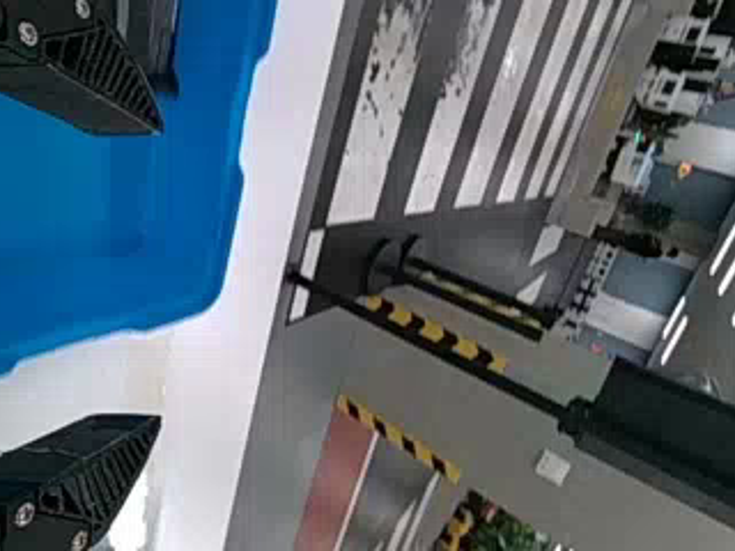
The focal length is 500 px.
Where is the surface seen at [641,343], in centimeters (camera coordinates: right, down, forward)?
(628.8, 156.3, 1172.7)

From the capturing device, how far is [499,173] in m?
3.887

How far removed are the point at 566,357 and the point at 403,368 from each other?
2.814 ft

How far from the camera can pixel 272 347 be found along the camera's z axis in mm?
2138

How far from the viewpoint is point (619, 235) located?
11.227m

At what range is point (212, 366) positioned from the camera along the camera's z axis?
55.7cm

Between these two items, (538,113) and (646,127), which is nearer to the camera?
(538,113)

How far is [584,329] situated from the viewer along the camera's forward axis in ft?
40.533

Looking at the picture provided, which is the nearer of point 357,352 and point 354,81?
point 354,81

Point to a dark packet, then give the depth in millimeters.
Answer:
(150, 37), 310 millimeters

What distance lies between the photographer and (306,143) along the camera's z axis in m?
0.542

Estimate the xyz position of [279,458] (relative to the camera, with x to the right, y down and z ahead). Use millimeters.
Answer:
(-478, 983, 2645)

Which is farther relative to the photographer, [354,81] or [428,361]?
[428,361]

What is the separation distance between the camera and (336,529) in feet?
13.156

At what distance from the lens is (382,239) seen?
2608 mm

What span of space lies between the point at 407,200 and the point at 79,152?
94.85 inches

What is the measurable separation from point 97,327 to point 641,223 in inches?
506.95

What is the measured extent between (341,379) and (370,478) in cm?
165.4
